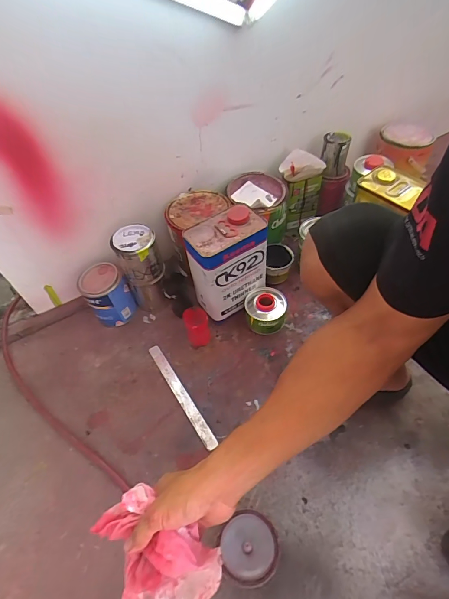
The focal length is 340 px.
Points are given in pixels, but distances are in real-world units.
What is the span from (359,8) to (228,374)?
39.75 inches

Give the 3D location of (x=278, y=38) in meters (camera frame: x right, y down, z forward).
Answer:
(0.129, -0.618, 0.814)

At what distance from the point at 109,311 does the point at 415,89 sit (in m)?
1.167

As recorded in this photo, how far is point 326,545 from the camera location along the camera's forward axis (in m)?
0.590

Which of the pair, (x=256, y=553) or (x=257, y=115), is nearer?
(x=256, y=553)

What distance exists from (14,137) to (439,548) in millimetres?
1047

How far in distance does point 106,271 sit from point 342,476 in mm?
690

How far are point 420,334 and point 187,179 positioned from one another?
28.17 inches

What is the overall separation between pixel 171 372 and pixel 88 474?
262 millimetres

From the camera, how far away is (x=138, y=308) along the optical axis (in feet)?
2.995

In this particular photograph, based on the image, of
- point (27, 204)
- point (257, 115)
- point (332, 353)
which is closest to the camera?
point (332, 353)

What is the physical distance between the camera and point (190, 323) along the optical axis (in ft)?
2.575

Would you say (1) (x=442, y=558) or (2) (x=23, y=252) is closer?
(1) (x=442, y=558)

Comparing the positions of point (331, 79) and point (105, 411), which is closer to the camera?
point (105, 411)

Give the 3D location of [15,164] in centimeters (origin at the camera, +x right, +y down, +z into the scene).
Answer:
(-41.6, -26.9, 68.4)

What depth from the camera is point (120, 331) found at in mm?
898

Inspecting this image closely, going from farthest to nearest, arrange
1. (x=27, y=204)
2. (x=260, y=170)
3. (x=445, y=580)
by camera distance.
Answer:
(x=260, y=170) > (x=27, y=204) > (x=445, y=580)

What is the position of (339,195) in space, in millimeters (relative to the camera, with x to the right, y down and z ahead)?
(349, -315, 1042)

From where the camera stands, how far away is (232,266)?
2.453 ft

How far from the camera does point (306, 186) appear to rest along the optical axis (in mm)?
963

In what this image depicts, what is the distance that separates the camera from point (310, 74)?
885 millimetres

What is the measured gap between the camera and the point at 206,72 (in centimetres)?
80.3

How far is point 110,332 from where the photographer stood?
35.35 inches
